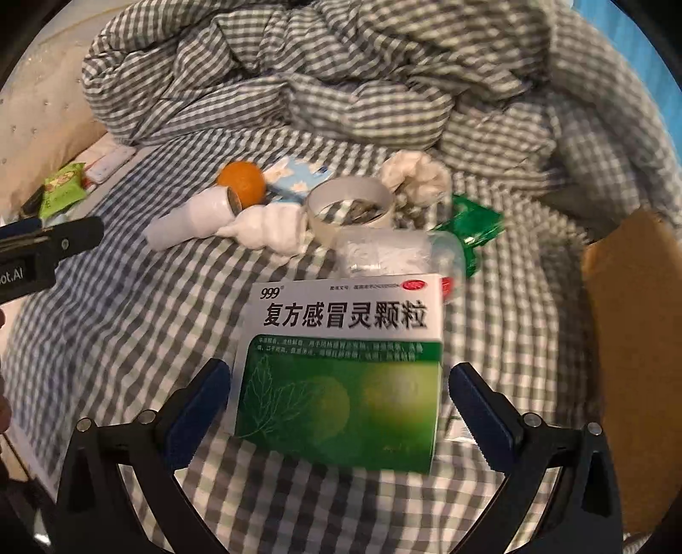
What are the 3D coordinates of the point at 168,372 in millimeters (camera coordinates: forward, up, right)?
(157, -64, -127)

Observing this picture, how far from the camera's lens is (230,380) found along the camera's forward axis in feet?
0.349

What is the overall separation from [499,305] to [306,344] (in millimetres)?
200

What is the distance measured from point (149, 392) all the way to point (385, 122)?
40.4 centimetres

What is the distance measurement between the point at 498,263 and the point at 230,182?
0.966ft

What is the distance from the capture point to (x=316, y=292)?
0.111 metres

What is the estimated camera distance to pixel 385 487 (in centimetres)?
12.9

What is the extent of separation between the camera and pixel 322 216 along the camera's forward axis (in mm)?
264

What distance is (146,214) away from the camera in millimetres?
249

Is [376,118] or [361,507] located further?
[376,118]

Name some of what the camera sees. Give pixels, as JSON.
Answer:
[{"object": "brown cardboard box", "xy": [631, 341]}, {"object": "medicine box", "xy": [341, 367]}]

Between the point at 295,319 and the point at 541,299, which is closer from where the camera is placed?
the point at 295,319

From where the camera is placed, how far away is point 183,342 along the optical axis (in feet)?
0.570

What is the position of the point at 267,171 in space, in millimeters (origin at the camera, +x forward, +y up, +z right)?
(272, 129, -84)

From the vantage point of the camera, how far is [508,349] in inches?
7.58

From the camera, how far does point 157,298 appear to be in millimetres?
193

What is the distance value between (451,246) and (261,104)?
1.157ft

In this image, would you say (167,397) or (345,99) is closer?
(167,397)
